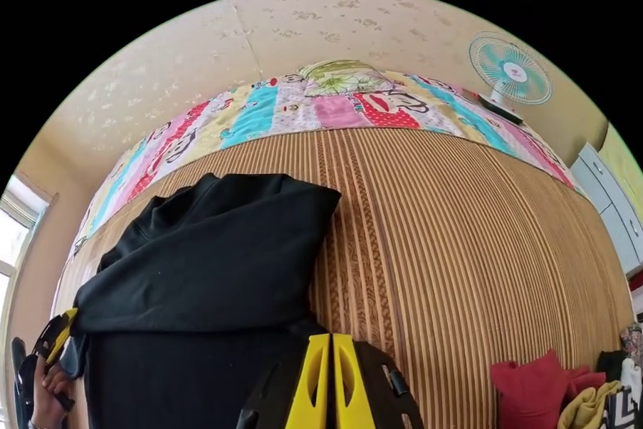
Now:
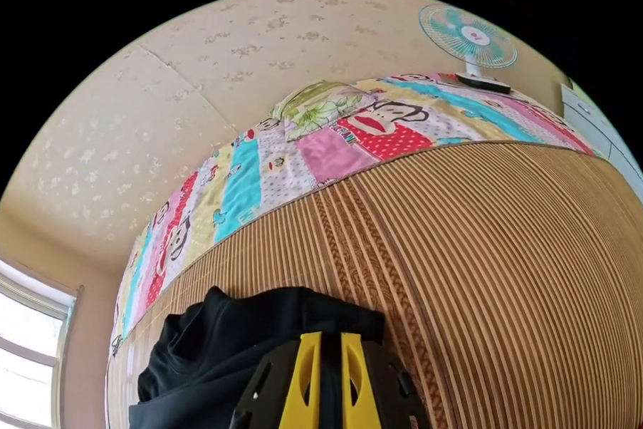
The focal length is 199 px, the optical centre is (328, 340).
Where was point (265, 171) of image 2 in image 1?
[279, 111]
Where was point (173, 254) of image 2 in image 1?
[170, 158]
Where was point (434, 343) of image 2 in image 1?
[378, 221]
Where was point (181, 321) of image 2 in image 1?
[172, 196]
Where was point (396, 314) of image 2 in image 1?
[356, 202]
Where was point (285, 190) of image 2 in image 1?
[293, 126]
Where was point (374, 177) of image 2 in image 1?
[365, 134]
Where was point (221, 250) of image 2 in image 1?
[224, 153]
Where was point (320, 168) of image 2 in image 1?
[326, 119]
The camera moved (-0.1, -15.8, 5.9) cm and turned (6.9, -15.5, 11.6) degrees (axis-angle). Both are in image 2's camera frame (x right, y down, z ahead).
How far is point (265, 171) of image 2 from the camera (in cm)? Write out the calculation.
Match in image 1: (279, 111)
Lens distortion: too large to triangulate
Depth ≈ 41.2 cm
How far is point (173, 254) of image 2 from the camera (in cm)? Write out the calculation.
Match in image 1: (170, 158)
Lens distortion: too large to triangulate
Depth ≈ 48.6 cm
